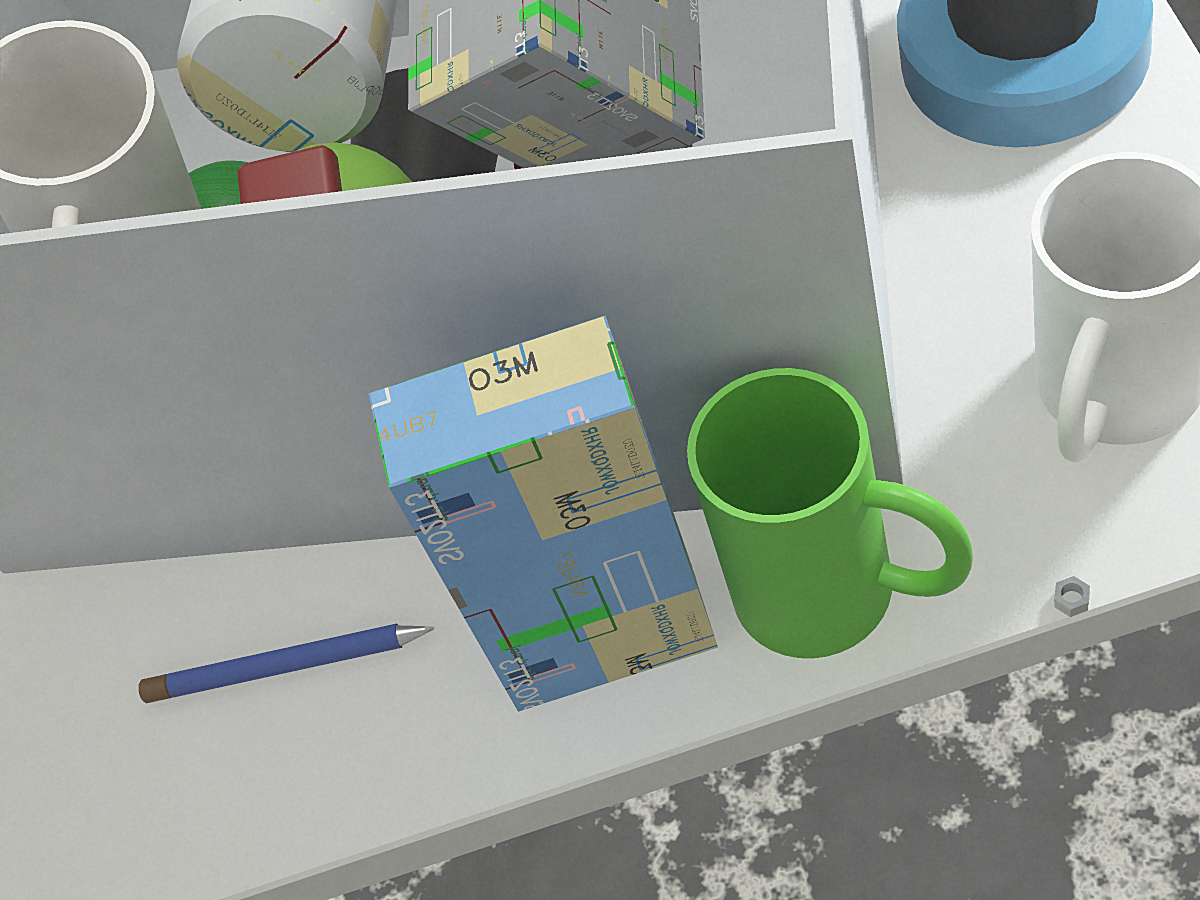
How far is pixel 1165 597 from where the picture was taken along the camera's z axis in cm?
75.7

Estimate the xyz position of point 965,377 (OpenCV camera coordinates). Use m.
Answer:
(0.154, -0.031, 0.821)

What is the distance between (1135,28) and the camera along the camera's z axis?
857 millimetres

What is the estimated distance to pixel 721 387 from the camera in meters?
0.74

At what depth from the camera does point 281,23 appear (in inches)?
29.82

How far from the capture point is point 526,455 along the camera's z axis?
25.12 inches

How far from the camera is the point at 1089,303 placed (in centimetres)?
71.6

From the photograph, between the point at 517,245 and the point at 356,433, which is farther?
the point at 356,433

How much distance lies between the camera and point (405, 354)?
28.39 inches

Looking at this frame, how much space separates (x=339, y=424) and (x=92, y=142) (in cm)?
19.2

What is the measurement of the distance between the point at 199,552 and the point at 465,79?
0.872 ft

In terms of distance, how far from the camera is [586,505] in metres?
0.67

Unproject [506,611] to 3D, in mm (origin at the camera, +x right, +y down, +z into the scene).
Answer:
(-34, 59, 715)

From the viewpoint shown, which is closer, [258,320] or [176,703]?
[258,320]

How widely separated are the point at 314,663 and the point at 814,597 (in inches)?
8.52

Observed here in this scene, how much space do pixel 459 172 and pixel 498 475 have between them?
25.8 cm

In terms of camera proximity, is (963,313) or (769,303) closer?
(769,303)
